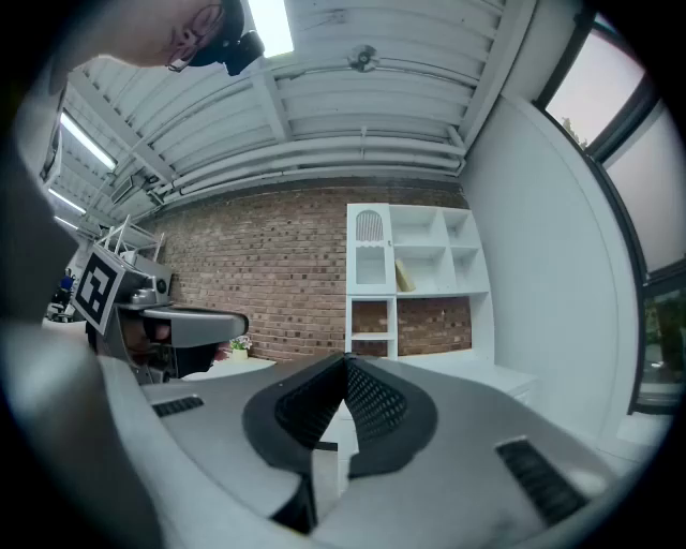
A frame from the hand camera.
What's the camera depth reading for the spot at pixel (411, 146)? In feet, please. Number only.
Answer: 3.8
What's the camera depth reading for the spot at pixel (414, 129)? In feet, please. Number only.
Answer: 4.2
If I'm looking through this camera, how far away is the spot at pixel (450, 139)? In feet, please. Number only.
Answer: 4.2
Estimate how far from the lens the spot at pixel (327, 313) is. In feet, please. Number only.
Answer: 4.1
